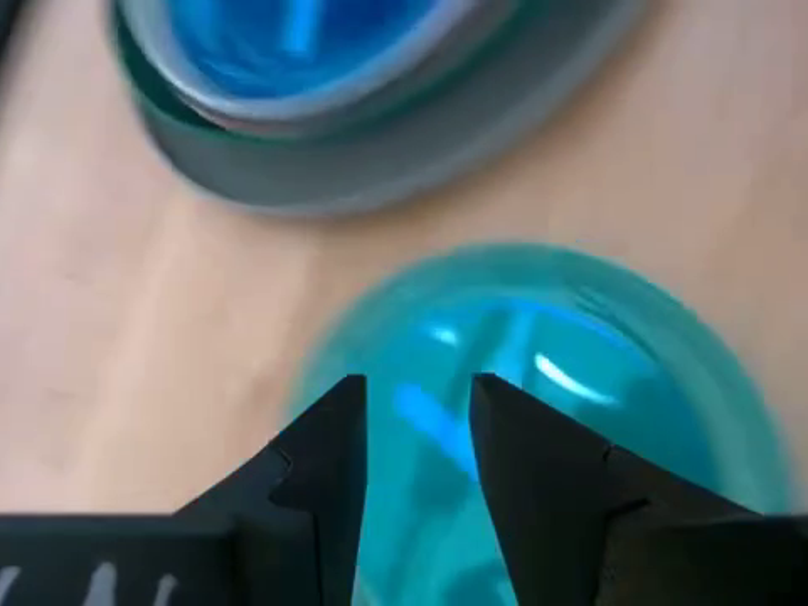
How long is a straight line from the fingertips to the translucent bright blue plate near [526, 312]?
(A) 92 millimetres
(B) 48 millimetres
(A) 92 millimetres
which direction should the robot hand go, and how much, to face the large grey plate near [350, 174] straight on
(A) left by 16 millimetres; down by 32 millimetres
(B) left by 16 millimetres; up by 32 millimetres
(B) left by 16 millimetres; up by 32 millimetres
How far is it, along the gripper's heading, from the fingertips to the large grey plate near [350, 174]?
(A) 30 millimetres
(B) 59 millimetres
(C) 117 millimetres
(D) 230 millimetres
(C) 117 millimetres
